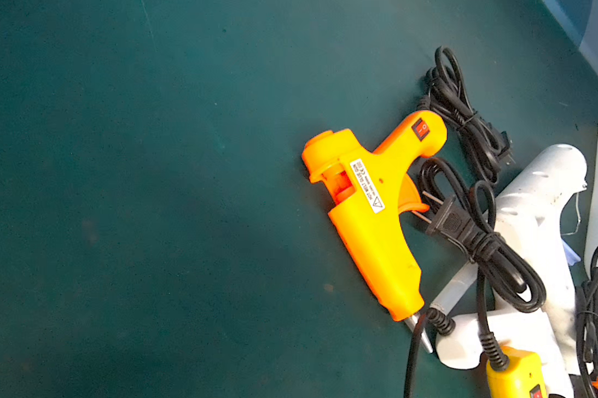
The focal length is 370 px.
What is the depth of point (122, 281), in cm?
13.8
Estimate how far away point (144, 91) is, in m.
0.156
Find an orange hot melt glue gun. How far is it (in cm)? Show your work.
Position in the image: (371, 188)
Edges: (375, 150), (412, 315)
Size in the image = sqrt((412 - 375)^2 + (315 - 150)^2) = 169 px
Actual size: about 8.2 cm
Distance from the camera = focal length * actual size / size in the image = 370 * 8.2 / 169 = 18.0 cm
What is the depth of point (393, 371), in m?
0.196
